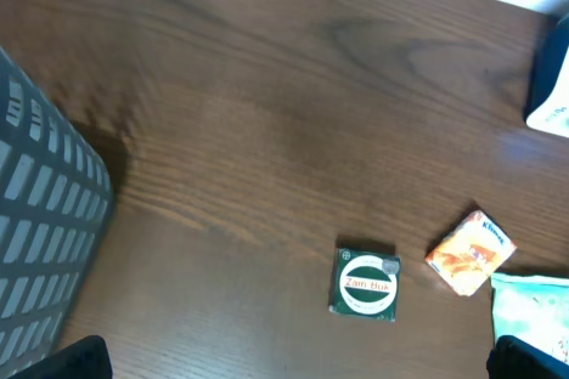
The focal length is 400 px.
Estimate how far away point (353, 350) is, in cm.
39.8
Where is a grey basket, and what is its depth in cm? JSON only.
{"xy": [7, 190], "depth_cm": 21.2}
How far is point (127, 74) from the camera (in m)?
0.426
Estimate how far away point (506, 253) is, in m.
0.387
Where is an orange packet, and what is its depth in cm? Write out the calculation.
Position in the image: (475, 249)
Edge pixels: (444, 280), (498, 227)
Size in the image = √((498 - 444)² + (280 - 227)²) = 76 px
Physical size ≈ 7.5 cm
Depth = focal length · physical size / size in the image = 400 · 7.5 / 76 = 39.5 cm
